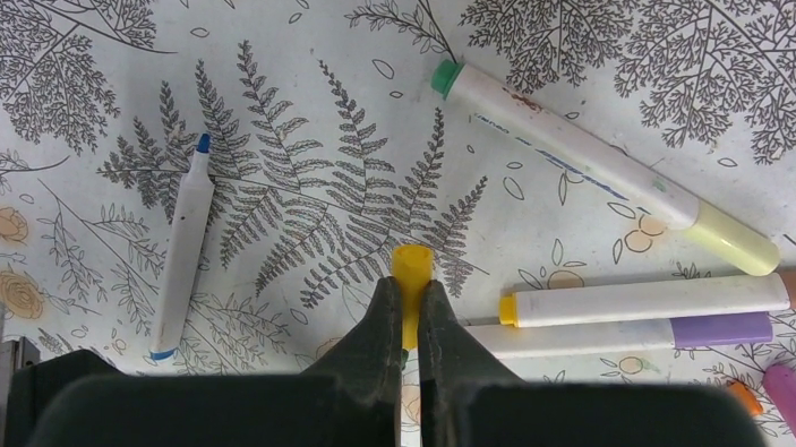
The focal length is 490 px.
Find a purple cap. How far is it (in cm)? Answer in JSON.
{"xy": [737, 328], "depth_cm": 16.4}
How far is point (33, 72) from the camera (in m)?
0.191
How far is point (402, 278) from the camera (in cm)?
13.8
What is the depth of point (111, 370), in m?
0.140
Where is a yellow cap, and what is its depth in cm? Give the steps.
Pixel: (746, 249)
Opposite edges: (696, 220), (776, 267)
Apparent span = sqrt((776 - 696)^2 + (267 - 220)^2) = 93 px
Actual span ≈ 3.0 cm
Depth = focal length * actual span / apparent span = 490 * 3.0 / 93 = 15.8 cm
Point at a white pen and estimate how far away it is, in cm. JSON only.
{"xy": [194, 200], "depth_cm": 18.7}
